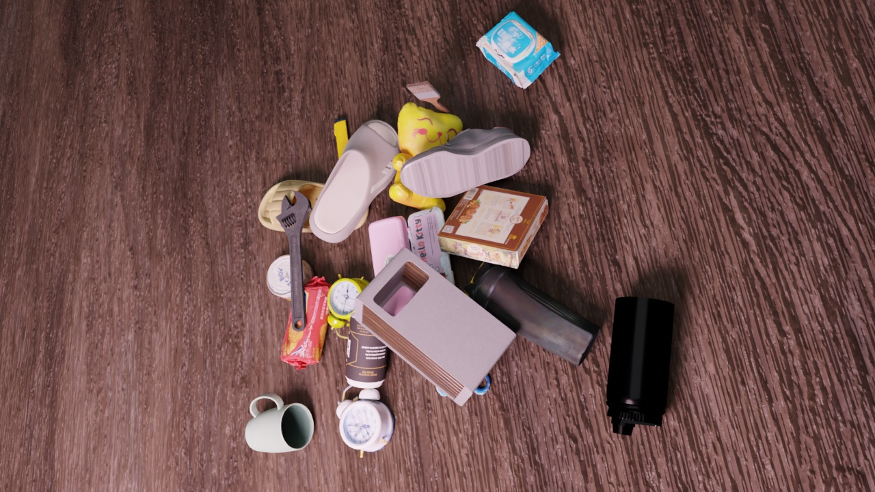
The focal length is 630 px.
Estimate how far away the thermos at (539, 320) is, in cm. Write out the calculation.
Opposite edges: (474, 275), (589, 351)
True size parallel to the image plane: about 22.3 cm
Size in the image = sqrt((589 - 474)^2 + (351 - 275)^2) = 138 px
Distance = focal length * true size / size in the image = 630 * 22.3 / 138 = 101.8 cm
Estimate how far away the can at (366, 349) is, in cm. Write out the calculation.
Opposite edges: (355, 319), (349, 385)
True size parallel to the image plane: about 11.6 cm
Size in the image = sqrt((355 - 349)^2 + (385 - 319)^2) = 66 px
Distance = focal length * true size / size in the image = 630 * 11.6 / 66 = 110.7 cm
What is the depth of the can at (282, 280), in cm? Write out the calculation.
Opposite edges: (272, 294), (306, 260)
True size parallel to the image plane: about 9.3 cm
Size in the image = sqrt((306 - 272)^2 + (294 - 260)^2) = 48 px
Distance = focal length * true size / size in the image = 630 * 9.3 / 48 = 122.1 cm
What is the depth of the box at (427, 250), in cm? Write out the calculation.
Opposite edges: (377, 220), (398, 312)
True size parallel to the image plane: about 17.0 cm
Size in the image = sqrt((398 - 377)^2 + (312 - 220)^2) = 94 px
Distance = focal length * true size / size in the image = 630 * 17.0 / 94 = 113.9 cm
